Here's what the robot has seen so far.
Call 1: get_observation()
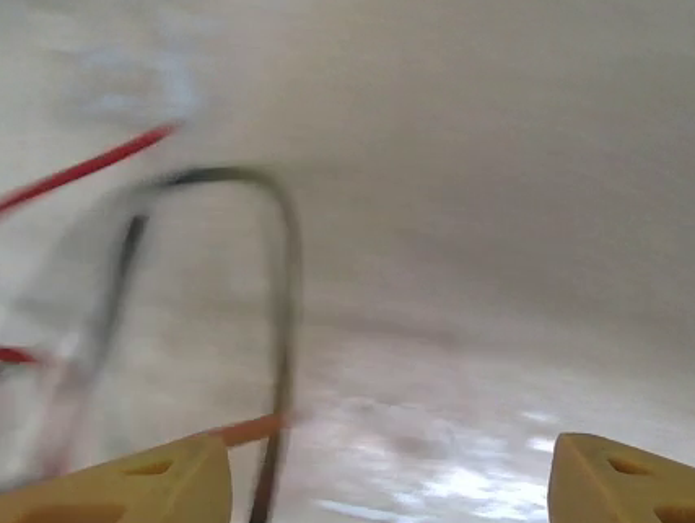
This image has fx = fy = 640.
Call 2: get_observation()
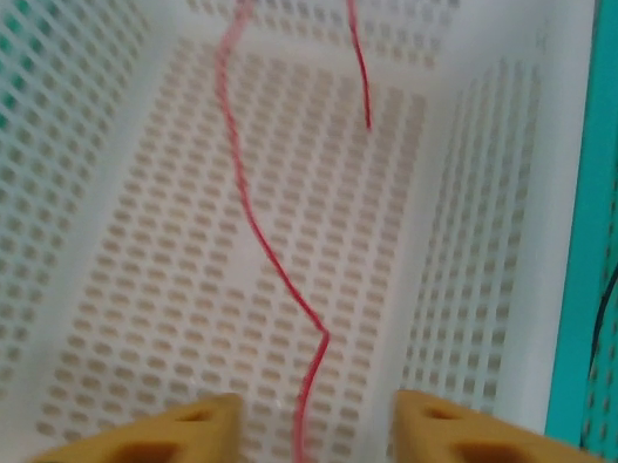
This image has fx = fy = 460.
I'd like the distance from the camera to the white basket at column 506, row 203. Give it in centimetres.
20.7

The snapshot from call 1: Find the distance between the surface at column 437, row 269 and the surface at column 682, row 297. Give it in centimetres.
4.6

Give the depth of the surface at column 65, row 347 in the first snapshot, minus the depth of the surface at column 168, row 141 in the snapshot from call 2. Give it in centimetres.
-10.2

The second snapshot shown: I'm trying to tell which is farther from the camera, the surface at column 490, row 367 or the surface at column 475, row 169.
surface at column 475, row 169

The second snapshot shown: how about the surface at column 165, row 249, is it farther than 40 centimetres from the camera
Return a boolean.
False

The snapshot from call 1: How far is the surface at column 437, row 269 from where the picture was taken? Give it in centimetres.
13.0

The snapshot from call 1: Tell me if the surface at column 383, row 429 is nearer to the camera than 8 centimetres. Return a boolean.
False

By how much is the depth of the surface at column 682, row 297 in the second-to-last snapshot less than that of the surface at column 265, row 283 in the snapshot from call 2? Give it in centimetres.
16.0

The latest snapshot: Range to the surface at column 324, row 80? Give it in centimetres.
30.4

